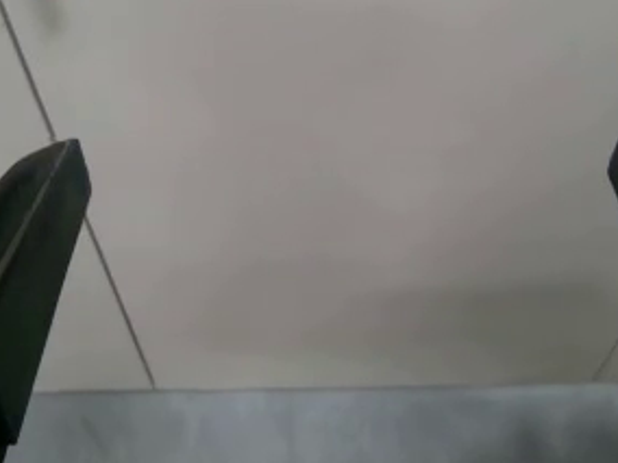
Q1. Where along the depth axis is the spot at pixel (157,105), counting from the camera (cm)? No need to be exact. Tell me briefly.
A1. The spot at pixel (157,105) sits about 36 centimeters away.

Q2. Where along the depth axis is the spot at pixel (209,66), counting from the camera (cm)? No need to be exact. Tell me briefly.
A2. The spot at pixel (209,66) sits about 34 centimeters away.

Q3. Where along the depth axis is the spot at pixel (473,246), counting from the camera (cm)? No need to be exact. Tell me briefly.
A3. The spot at pixel (473,246) sits about 48 centimeters away.

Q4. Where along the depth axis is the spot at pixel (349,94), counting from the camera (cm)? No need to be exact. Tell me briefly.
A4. The spot at pixel (349,94) sits about 36 centimeters away.

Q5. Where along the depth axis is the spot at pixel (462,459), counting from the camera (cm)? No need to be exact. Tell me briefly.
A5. The spot at pixel (462,459) sits about 75 centimeters away.

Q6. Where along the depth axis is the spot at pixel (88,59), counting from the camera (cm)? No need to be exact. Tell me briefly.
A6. The spot at pixel (88,59) sits about 33 centimeters away.

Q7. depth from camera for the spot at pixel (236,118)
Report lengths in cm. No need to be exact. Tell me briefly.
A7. Depth: 37 centimeters.

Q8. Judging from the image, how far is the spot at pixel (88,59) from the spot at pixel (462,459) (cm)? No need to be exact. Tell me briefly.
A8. 59 centimeters or so.

